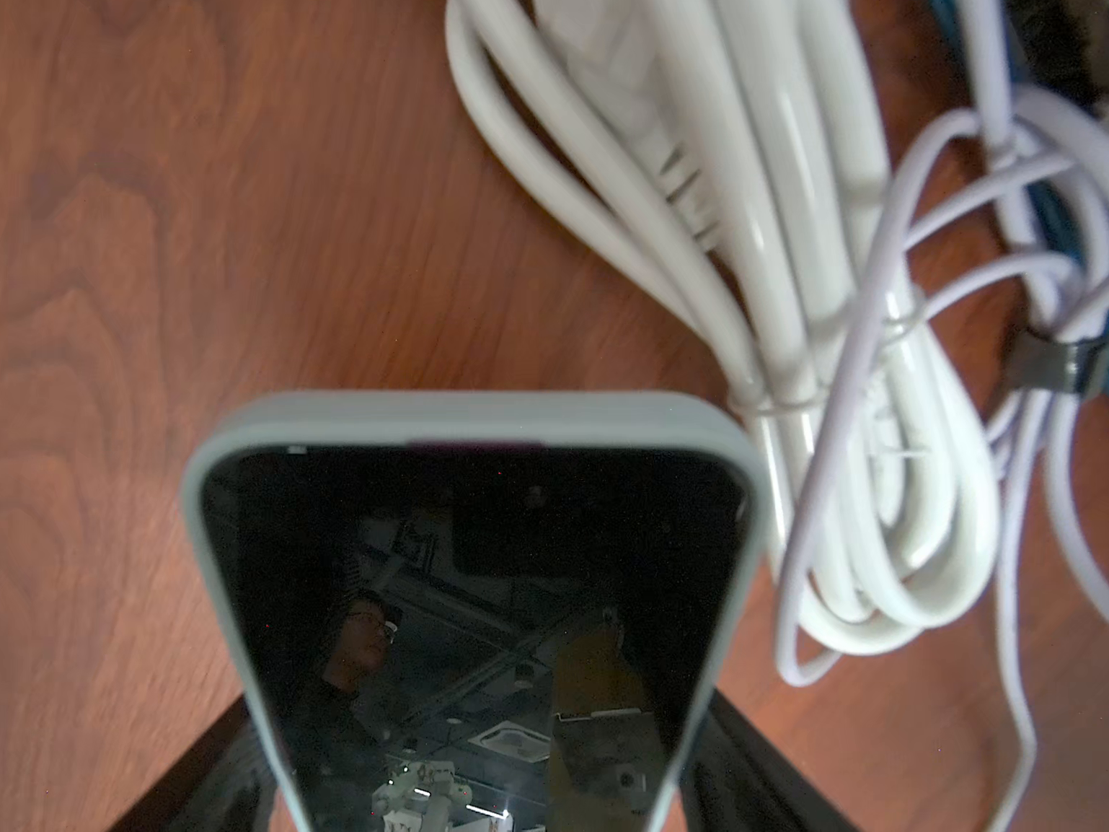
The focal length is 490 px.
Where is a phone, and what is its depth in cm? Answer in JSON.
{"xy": [480, 566], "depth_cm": 6.9}
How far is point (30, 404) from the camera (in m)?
0.103
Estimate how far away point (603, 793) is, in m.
0.091
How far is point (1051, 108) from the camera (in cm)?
8.8
